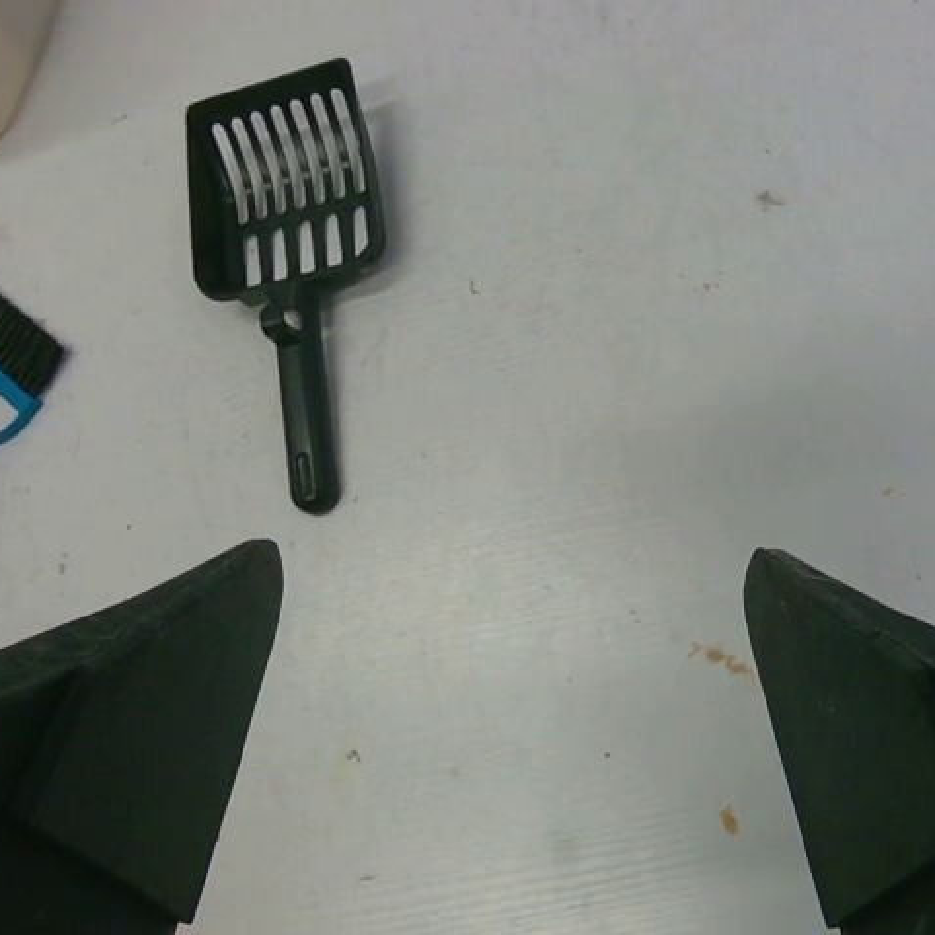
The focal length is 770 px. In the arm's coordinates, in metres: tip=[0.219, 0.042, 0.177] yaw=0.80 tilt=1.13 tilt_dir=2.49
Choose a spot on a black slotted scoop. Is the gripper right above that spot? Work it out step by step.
Black slotted scoop: at (287, 223)
Where the gripper would land: (622, 613)
Gap right in the picture: about -0.175 m
Gap up in the picture: about 0.206 m
Picture right, in the arm's axes = (cos(yaw), sin(yaw)) = (cos(0.80), sin(0.80)) = (0.697, 0.717)
Picture up, in the arm's axes = (-sin(yaw), cos(yaw)) = (-0.717, 0.697)
Move = gap right * picture right + gap up * picture up = -0.175 * (0.697, 0.717) + 0.206 * (-0.717, 0.697) = (-0.270, 0.018) m
New position = tip + move = (0.219, 0.042) + (-0.270, 0.018) = (-0.051, 0.060) m
Distance to move = sqrt((-0.270)^2 + 0.018^2) = 0.271 m
Lined up (within 0.02 m)? 0.271 >= 0.02, so no
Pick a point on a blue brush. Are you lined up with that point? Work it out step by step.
Blue brush: at (10, 359)
Where the gripper would land: (622, 613)
Gap right in the picture: about -0.340 m
Gap up in the picture: about 0.141 m
Picture right, in the arm's axes = (cos(yaw), sin(yaw)) = (cos(0.80), sin(0.80)) = (0.697, 0.717)
Picture up, in the arm's axes = (-sin(yaw), cos(yaw)) = (-0.717, 0.697)
Move = gap right * picture right + gap up * picture up = -0.340 * (0.697, 0.717) + 0.141 * (-0.717, 0.697) = (-0.338, -0.146) m
New position = tip + move = (0.219, 0.042) + (-0.338, -0.146) = (-0.119, -0.104) m
Distance to move = sqrt((-0.338)^2 + (-0.146)^2) = 0.368 m
Lined up (within 0.02 m)? 0.368 >= 0.02, so no
